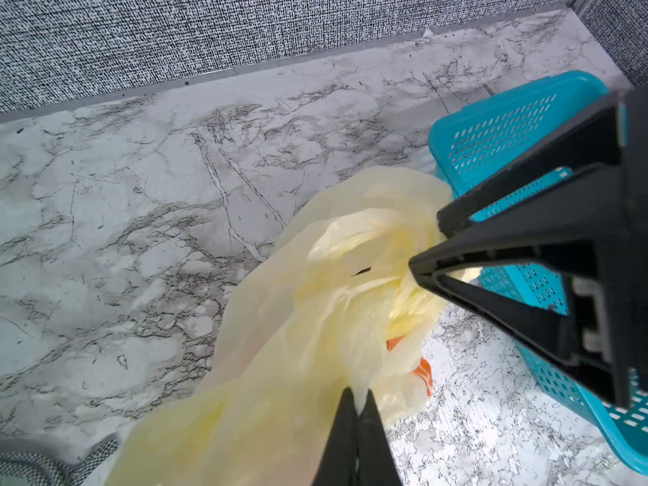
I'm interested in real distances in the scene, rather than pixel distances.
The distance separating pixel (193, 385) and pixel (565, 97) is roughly 56 centimeters.
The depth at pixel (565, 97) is 33 centimeters.
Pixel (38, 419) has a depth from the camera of 29 centimeters.
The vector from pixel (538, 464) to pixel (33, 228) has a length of 63 centimeters.
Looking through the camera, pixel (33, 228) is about 35 centimeters away.
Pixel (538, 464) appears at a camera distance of 27 centimeters.
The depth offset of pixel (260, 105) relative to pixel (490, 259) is 32 centimeters.
